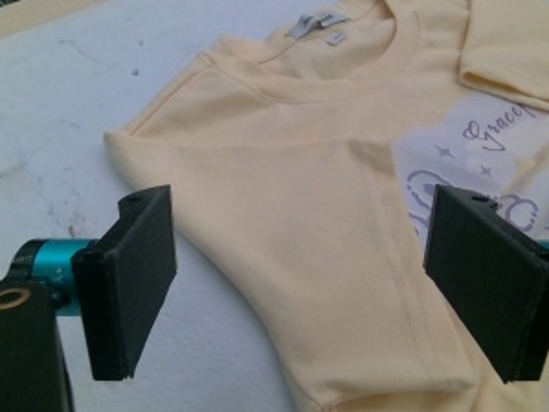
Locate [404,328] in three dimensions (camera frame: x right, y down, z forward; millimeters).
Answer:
(60, 56, 185)

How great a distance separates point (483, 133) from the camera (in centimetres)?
25.7

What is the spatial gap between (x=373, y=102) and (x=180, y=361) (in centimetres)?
19.6

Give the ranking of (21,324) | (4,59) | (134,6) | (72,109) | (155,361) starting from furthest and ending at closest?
(134,6) → (4,59) → (72,109) → (155,361) → (21,324)

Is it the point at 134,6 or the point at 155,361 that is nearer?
the point at 155,361

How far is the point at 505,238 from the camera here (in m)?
0.08

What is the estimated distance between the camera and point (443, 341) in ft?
0.60

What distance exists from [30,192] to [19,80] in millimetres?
100

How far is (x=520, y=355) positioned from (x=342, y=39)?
0.27m

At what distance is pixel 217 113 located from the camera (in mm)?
251

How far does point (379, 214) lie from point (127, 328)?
16.7 cm

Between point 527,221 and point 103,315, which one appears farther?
point 527,221

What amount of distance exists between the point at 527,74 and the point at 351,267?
200mm

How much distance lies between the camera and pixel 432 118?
0.859 ft

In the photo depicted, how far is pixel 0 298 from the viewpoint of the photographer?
0.221 feet

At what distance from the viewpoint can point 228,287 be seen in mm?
200

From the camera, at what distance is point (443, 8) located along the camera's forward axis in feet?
1.05

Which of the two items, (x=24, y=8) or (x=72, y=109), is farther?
(x=24, y=8)

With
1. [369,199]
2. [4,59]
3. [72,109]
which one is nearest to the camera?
[369,199]

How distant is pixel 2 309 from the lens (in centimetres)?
6.4

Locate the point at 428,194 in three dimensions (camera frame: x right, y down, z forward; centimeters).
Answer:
(8.8, -0.7, 22.9)

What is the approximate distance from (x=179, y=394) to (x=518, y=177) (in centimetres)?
21.1

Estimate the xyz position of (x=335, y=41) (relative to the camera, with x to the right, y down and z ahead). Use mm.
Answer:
(44, -121, 294)
